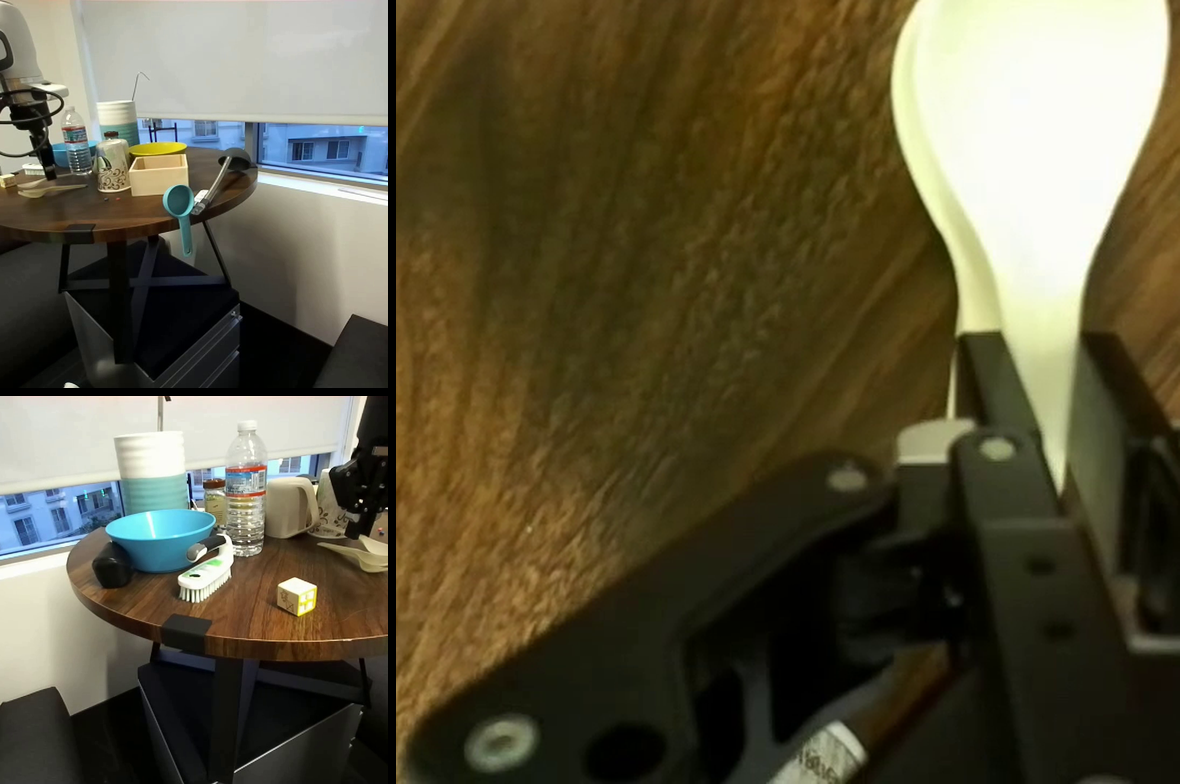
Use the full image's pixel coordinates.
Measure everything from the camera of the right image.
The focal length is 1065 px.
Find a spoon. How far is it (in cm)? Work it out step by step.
Pixel: (1044, 73)
Opposite edges: (898, 141), (1120, 196)
Apparent span = √((1120 - 898)² + (196 - 141)²) = 229 px
True span ≈ 3.7 cm
Distance from the camera = focal length · true span / apparent span = 1065 · 3.7 / 229 = 17.2 cm
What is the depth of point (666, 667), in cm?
9.1
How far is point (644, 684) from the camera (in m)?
0.089
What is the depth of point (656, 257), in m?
0.200
